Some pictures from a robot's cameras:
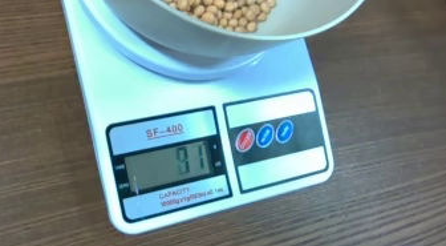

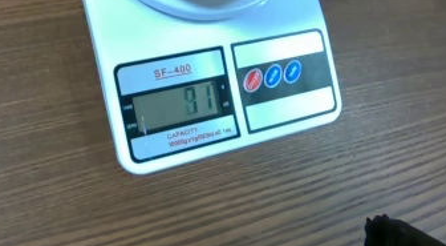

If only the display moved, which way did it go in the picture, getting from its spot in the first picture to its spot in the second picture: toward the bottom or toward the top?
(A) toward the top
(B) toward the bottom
(A) toward the top
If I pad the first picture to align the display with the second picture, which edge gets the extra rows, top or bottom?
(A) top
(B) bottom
(B) bottom
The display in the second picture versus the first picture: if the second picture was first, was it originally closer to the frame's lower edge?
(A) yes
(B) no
(B) no
